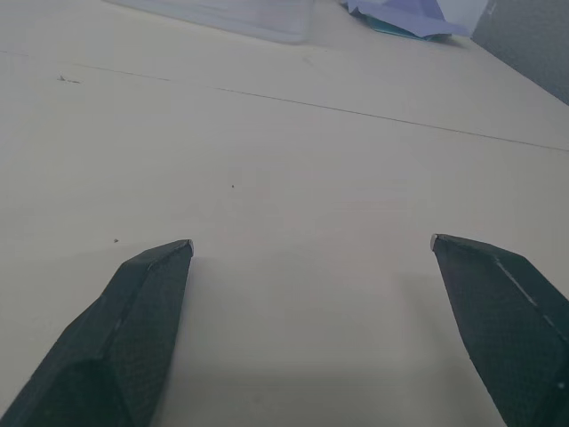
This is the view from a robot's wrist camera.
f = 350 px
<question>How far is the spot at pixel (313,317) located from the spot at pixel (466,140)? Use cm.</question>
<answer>It's about 17.8 centimeters.</answer>
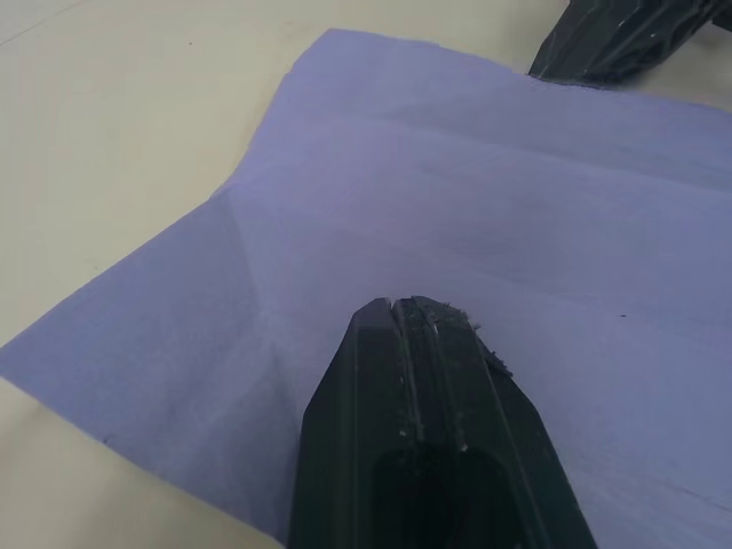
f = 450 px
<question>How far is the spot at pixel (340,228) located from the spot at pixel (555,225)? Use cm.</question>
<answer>It's about 5.4 centimeters.</answer>
